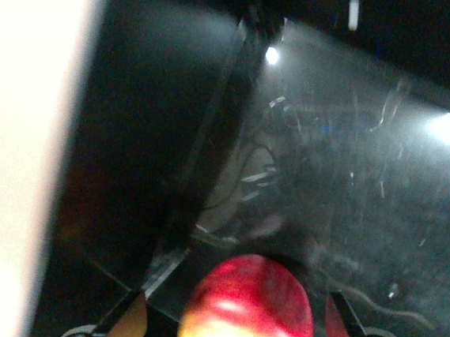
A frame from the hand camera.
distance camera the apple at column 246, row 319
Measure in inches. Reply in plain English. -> It's about 5.6 in away.
